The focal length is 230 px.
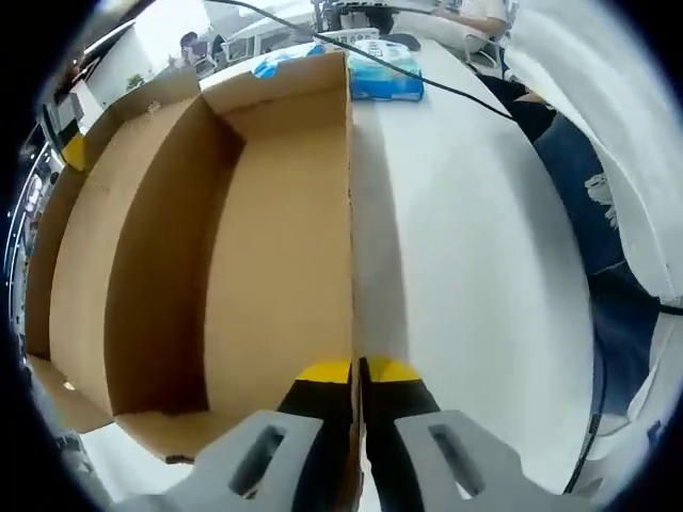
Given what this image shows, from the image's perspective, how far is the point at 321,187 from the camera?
7.35 inches

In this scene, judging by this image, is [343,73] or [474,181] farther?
[474,181]

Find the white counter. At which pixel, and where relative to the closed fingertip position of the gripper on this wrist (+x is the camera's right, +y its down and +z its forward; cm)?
[459, 245], offset (8.5, -6.1, 4.0)

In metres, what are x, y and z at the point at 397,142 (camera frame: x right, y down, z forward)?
(0.044, -0.119, 0.205)

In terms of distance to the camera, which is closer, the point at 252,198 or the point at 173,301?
the point at 173,301

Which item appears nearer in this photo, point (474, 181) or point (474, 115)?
point (474, 181)

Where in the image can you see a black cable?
(448, 91)

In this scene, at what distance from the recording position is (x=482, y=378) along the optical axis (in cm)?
12.9

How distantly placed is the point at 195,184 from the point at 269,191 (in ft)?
0.257

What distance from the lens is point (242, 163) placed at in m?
0.208

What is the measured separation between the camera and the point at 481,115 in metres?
0.221

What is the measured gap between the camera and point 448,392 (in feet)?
0.422

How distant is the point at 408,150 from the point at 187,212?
0.219 m

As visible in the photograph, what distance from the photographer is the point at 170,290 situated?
0.137m

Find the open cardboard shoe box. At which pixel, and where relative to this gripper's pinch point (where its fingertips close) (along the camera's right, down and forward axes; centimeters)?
[267, 245], offset (-6.8, -6.1, 4.6)

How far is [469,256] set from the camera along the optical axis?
160 mm

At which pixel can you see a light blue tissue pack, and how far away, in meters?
(384, 81), 0.199 meters

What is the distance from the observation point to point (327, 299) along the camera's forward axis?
152 mm

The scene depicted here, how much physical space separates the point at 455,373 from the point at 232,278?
0.186 meters

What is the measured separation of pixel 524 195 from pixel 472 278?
0.391ft

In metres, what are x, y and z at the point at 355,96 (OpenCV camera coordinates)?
(0.001, -0.200, 0.224)
